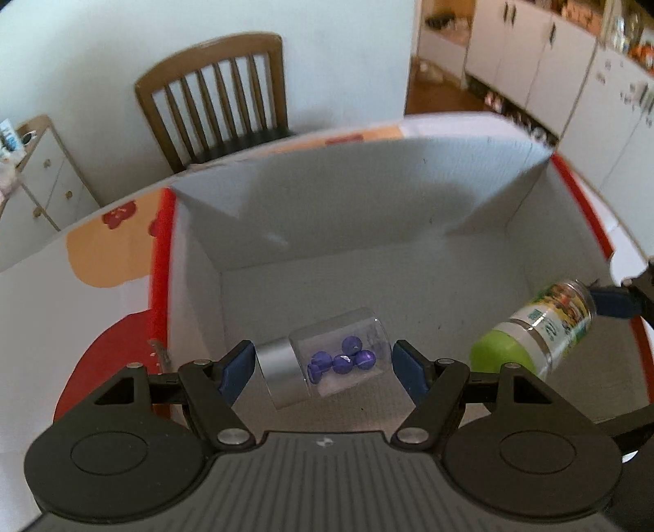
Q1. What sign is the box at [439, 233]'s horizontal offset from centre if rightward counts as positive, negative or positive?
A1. positive

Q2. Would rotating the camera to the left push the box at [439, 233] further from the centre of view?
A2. yes

